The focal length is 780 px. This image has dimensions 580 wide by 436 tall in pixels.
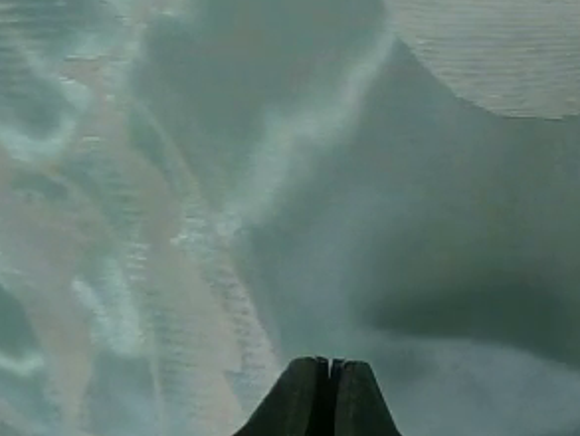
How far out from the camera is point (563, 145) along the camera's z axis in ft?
0.44

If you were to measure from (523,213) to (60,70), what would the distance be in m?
0.11

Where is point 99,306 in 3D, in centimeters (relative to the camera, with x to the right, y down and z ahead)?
(-4.9, 2.3, 20.6)

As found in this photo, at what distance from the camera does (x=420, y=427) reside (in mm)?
173

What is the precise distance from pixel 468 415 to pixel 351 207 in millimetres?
53

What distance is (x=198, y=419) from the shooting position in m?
0.20

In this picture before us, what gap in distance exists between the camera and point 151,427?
0.21 meters

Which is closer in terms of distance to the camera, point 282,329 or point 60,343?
point 282,329

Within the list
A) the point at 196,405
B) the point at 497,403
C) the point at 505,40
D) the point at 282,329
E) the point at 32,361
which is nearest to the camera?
the point at 505,40

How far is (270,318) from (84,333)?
0.06 m

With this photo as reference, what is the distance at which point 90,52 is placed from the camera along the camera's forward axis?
17.9 cm

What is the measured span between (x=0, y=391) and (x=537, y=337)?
0.17 metres

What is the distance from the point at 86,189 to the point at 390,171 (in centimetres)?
8.1

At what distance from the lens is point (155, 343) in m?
0.20

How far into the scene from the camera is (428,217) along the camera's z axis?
6.04 inches

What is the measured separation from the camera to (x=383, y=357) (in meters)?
0.17

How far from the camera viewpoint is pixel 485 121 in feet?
0.46

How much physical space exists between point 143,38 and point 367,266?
0.07 m

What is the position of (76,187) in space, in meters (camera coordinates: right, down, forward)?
(-0.052, -0.007, 0.197)

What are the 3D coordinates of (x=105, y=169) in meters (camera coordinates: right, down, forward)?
(-0.043, -0.011, 0.190)

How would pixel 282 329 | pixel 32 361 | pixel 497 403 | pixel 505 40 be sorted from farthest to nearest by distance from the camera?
pixel 32 361 → pixel 282 329 → pixel 497 403 → pixel 505 40

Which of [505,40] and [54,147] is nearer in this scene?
[505,40]
